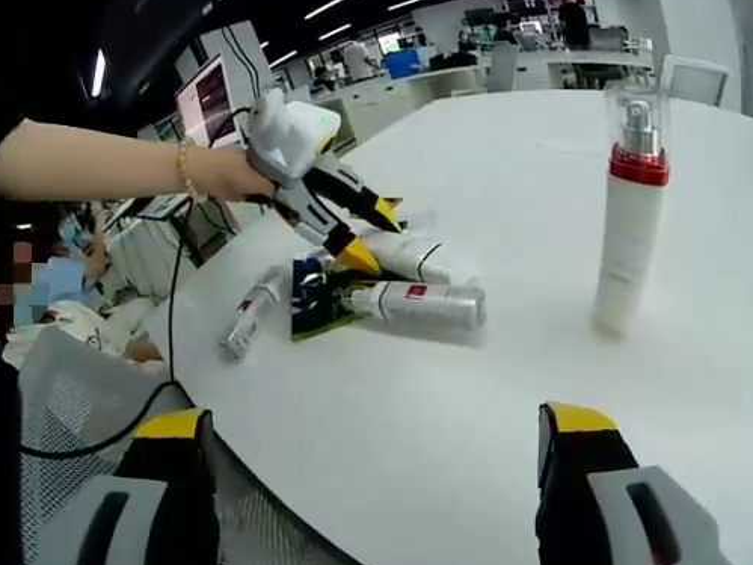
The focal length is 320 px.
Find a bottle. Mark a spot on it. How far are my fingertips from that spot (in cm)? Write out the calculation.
Where the fingertips would meet: pixel (401, 401), depth ≈ 12.8 cm
Bottle: pixel (417, 304), depth ≈ 24.8 cm
Ahead = object depth − fingertip depth = 24.8 − 12.8 = 12.0 cm
Right of the fingertips ≈ 2.2 cm
Down from the fingertips ≈ -2.9 cm
Straight-line distance = √(ahead² + right² + down²) = √(12.0² + 2.2² + (-2.9)²) = 12.5 cm
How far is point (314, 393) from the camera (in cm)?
24.4
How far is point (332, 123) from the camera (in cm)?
26.8
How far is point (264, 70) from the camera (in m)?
4.05
